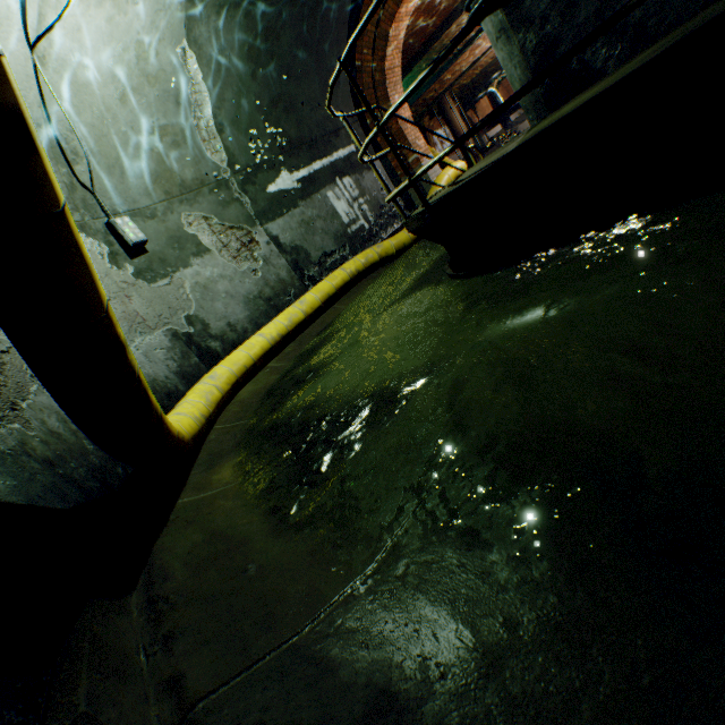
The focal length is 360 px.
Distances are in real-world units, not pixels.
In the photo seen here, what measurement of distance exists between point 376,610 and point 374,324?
4.42m

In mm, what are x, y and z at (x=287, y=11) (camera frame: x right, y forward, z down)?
(-1271, 6117, -5916)

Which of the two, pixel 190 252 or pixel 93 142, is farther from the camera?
pixel 190 252

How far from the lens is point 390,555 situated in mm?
1328

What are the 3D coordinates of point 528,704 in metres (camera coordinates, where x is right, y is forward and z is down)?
(0.35, 0.76, 0.72)

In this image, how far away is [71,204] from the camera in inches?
172

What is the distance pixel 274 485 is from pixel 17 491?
4.31ft

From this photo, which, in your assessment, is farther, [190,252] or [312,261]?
[312,261]

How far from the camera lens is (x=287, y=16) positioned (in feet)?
20.3

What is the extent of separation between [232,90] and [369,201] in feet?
11.7

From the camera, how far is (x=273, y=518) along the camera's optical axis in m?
2.03

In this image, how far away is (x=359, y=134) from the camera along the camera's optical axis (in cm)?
873

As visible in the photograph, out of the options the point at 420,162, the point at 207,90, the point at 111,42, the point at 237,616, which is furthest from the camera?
the point at 420,162

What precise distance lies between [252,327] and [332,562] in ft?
17.0

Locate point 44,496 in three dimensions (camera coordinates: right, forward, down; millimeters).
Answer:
(-1763, 2012, 745)

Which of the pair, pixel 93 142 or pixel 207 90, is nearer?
pixel 93 142

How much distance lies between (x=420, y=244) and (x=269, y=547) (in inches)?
295

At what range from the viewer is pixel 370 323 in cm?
553

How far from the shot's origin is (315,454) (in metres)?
2.55

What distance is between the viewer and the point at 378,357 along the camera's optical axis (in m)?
3.94

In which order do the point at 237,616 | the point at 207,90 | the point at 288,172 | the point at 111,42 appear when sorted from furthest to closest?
1. the point at 288,172
2. the point at 207,90
3. the point at 111,42
4. the point at 237,616

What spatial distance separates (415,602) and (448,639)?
16cm

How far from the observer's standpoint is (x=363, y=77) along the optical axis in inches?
329
